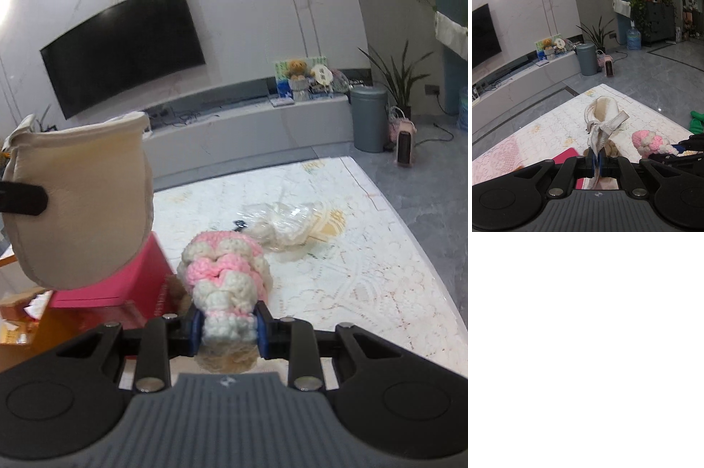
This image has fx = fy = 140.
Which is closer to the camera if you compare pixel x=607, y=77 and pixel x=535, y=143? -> Of pixel x=607, y=77 and pixel x=535, y=143, the lower depth value goes to pixel x=535, y=143.
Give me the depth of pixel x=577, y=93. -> By my estimate, pixel x=577, y=93 is 1.51 m from the camera.
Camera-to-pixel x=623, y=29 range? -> The range from the camera to pixel x=623, y=29 is 2.16 m.
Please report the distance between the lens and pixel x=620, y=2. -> The camera is separated from pixel x=620, y=2 by 1.74 m.
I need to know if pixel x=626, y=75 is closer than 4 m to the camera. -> yep
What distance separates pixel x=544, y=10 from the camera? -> Pixel x=544, y=10 has a depth from the camera of 1.40 m.
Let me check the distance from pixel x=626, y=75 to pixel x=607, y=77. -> Between pixel x=626, y=75 and pixel x=607, y=77, the distance is 0.23 m.
